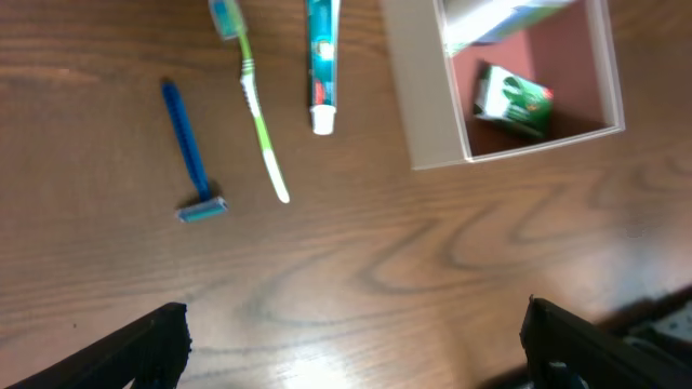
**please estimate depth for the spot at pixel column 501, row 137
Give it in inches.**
It's roughly 16.0 in from the lens.

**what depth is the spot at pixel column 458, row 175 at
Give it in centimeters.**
Approximately 39.2 cm.

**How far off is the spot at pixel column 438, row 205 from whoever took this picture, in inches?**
15.1 in from the camera.

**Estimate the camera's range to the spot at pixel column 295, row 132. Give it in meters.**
That's 0.333 m.

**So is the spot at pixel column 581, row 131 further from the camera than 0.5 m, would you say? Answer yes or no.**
no

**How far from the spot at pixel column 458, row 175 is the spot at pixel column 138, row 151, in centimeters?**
That's roughly 31.4 cm.

